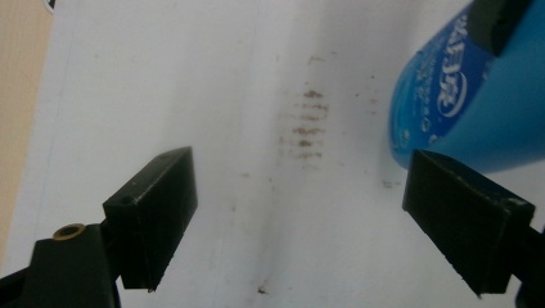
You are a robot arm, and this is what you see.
The camera depth at point (355, 75) is 25.4 centimetres.
Between the bottle at (474, 109) and point (184, 175), the distance is 11.5 centimetres.
Out of the bottle at (474, 109) and point (17, 232), the one further from the camera is point (17, 232).
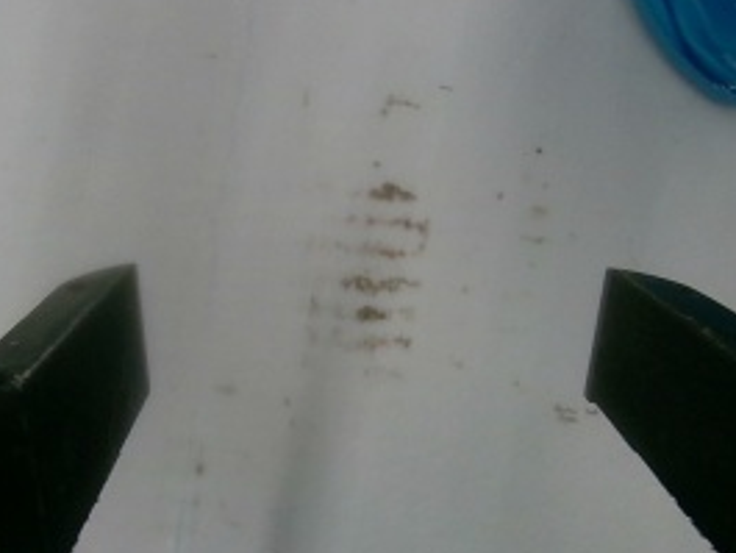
The camera depth at point (712, 362) is 8.0 centimetres.
Between point (262, 23) and point (487, 412), the distance is 16.7 centimetres.
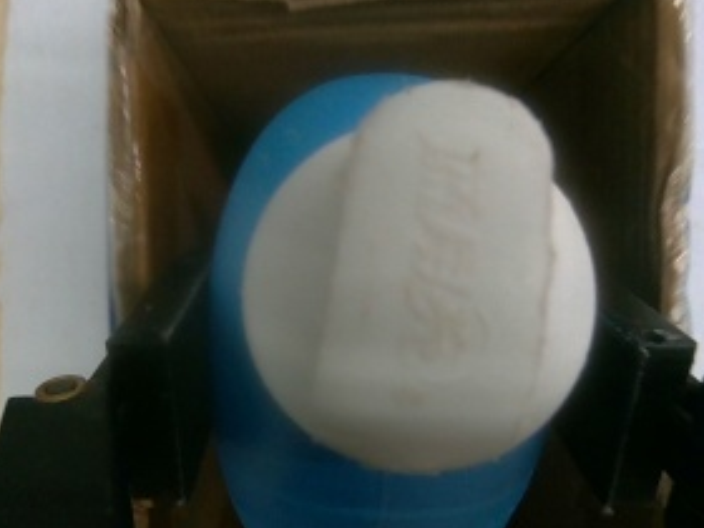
The camera depth at point (157, 484) is 7.6 centimetres.
Between point (549, 21) and the white cap at (416, 267), the distance is 8.0 centimetres.
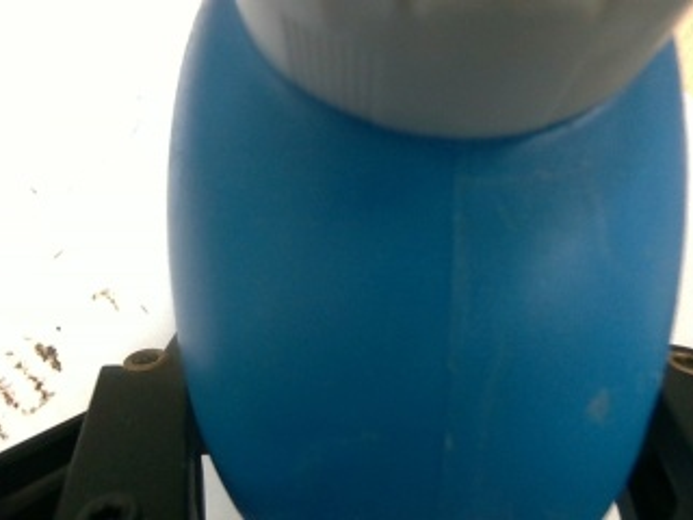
The camera depth at the bottle at (429, 302) is 5.6 centimetres.
Between point (135, 189) and the bottle at (429, 302), the distance is 21.2 centimetres.
